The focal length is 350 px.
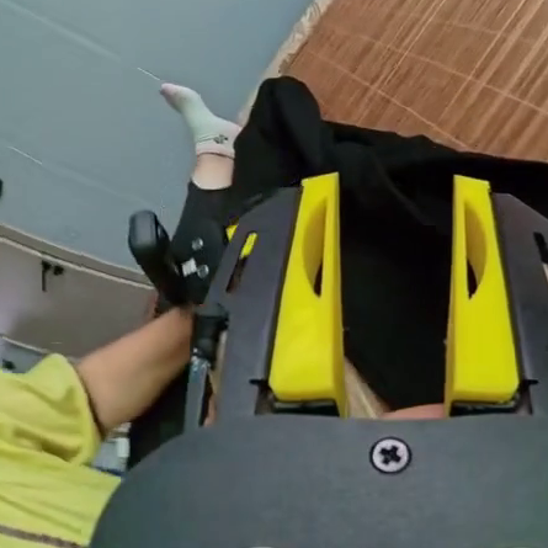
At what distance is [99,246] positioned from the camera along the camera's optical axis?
1555 millimetres

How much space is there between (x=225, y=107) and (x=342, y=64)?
2.865ft

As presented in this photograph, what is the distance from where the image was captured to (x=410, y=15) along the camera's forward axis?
0.323 m

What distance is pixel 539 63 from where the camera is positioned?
0.570 feet

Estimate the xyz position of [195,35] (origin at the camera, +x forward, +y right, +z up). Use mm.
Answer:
(1000, -326, 769)

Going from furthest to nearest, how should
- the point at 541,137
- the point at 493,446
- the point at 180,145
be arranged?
the point at 180,145
the point at 541,137
the point at 493,446

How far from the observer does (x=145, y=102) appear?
114.5cm

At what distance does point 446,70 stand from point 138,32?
1.119 metres

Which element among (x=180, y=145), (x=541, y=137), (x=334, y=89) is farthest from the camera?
(x=180, y=145)

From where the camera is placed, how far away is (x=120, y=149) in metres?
1.251

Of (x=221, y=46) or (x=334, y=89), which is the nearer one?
(x=334, y=89)

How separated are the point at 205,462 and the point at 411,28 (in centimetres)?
44.7

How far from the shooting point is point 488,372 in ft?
0.190

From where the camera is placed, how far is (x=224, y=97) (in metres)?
1.175

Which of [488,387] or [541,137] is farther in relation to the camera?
[541,137]

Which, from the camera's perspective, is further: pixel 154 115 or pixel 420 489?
pixel 154 115

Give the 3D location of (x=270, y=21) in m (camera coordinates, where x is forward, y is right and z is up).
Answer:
(1.002, -0.071, 0.855)

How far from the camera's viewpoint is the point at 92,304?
5.829ft

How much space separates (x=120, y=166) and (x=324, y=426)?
4.794 ft

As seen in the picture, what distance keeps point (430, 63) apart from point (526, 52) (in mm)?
114

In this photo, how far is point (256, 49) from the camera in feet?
3.500

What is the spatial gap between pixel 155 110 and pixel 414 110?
113.9cm

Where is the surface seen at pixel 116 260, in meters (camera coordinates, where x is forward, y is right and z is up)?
(1.633, -0.761, 0.032)
